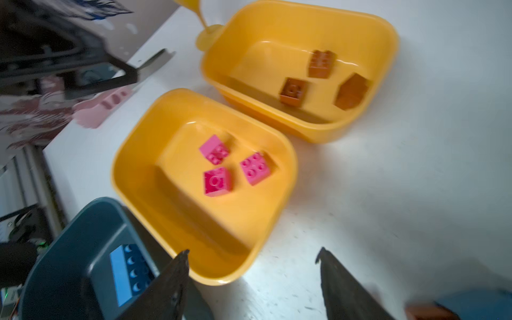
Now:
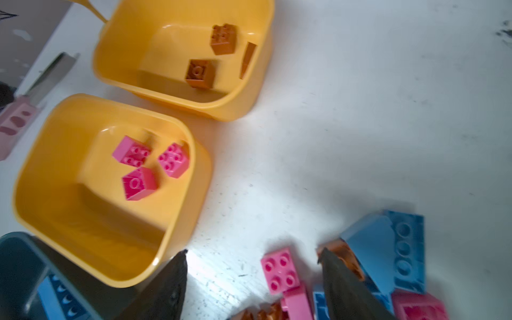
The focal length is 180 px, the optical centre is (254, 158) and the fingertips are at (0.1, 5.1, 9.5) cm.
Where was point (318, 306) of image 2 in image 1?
out of view
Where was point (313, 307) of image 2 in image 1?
out of view
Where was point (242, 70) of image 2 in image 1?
[337, 97]
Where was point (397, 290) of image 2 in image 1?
out of view
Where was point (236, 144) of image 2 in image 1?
[317, 167]
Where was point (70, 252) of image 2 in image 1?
[155, 231]
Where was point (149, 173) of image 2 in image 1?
[228, 174]
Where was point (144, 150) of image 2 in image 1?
[225, 151]
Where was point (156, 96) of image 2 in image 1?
[257, 105]
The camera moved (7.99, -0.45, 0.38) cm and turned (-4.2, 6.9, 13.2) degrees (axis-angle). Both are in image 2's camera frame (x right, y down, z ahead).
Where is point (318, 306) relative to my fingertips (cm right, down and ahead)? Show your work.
Match in image 1: out of view, so can't triangulate
Depth ≈ 16.5 cm
Right of the camera ≈ 5.9 cm
Down from the camera ≈ 12.7 cm
Offset = (right, down, depth) - fingertips = (5.9, 12.7, 16.5) - (0.1, 5.1, 9.5) = (5.8, 7.6, 7.0) cm
Between the fingers? no
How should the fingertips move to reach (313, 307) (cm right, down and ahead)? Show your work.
Match in image 1: out of view, so can't triangulate
Depth ≈ 17.8 cm
Right of the camera ≈ 5.9 cm
Down from the camera ≈ 13.8 cm
Offset = (right, down, depth) - fingertips = (5.9, 13.8, 17.8) - (0.1, 5.1, 9.5) = (5.8, 8.7, 8.3) cm
Between the fingers? no
